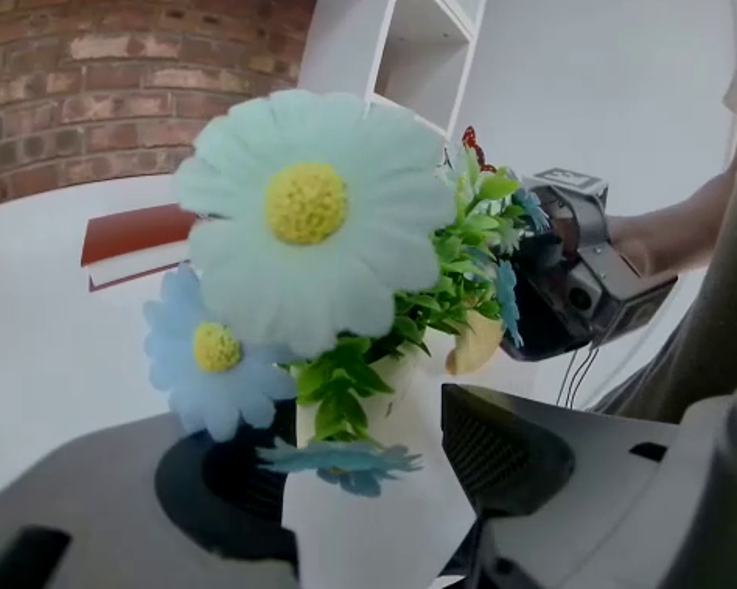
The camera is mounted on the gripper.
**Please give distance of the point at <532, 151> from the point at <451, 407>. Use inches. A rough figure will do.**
34 inches.

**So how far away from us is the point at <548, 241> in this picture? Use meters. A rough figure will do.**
0.15 meters.

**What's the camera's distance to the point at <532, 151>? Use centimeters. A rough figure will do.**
59 centimeters.

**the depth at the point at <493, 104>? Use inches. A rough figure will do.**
24 inches.

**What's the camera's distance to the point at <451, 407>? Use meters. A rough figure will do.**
0.08 meters.

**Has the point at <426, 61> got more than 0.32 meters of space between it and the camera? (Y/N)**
Y.

